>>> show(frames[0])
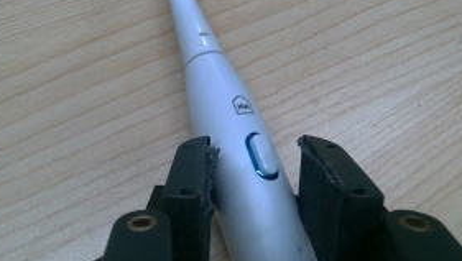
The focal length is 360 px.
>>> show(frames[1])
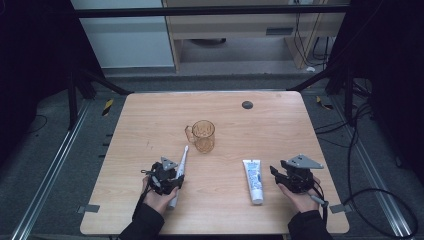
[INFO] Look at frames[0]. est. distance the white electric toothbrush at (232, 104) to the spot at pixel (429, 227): 5.6 centimeters
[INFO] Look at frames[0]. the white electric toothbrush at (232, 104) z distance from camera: 10.1 centimeters
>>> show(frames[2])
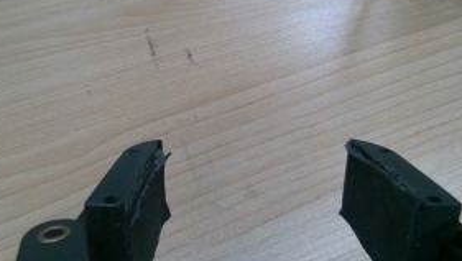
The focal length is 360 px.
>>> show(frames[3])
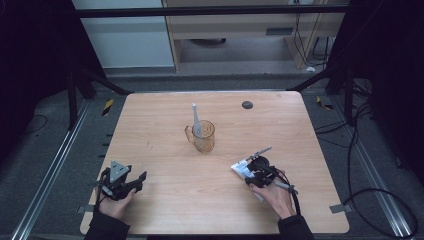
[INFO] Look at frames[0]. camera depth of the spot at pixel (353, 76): 14.7 centimeters
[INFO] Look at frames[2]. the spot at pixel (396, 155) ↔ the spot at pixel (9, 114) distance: 20.1 centimeters
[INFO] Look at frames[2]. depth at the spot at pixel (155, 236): 9.1 centimeters
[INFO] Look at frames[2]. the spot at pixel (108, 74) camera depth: 21.4 centimeters
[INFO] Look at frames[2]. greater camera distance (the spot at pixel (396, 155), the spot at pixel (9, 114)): the spot at pixel (9, 114)
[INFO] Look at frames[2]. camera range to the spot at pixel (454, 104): 18.6 centimeters
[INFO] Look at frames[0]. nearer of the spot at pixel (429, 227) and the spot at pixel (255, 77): the spot at pixel (429, 227)
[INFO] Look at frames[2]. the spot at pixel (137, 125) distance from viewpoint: 18.8 centimeters
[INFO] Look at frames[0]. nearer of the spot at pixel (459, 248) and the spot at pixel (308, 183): the spot at pixel (459, 248)
